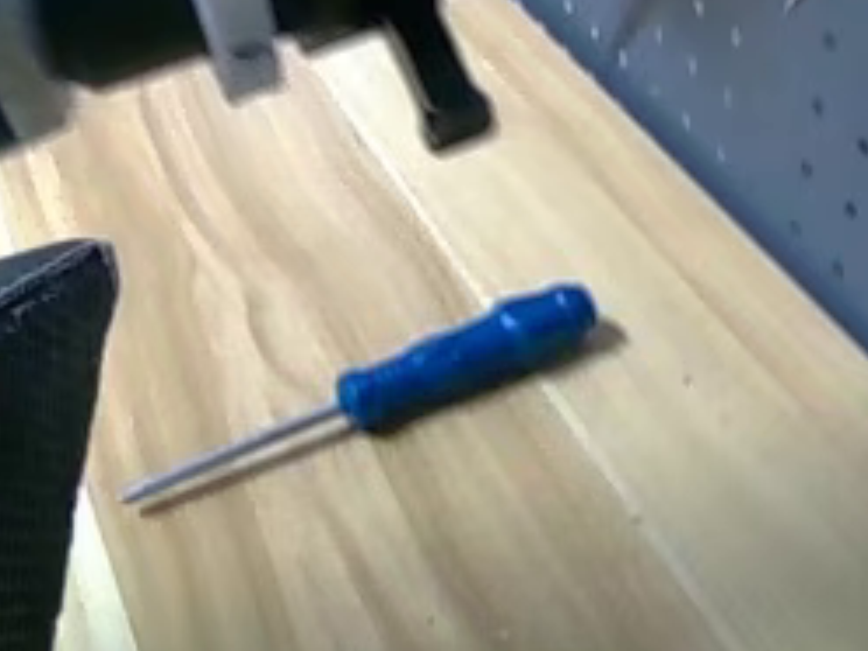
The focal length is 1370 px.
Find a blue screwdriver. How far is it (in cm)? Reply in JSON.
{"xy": [537, 330], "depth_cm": 42.8}
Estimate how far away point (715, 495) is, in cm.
38.6
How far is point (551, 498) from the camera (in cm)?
38.8
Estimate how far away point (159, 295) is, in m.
0.464
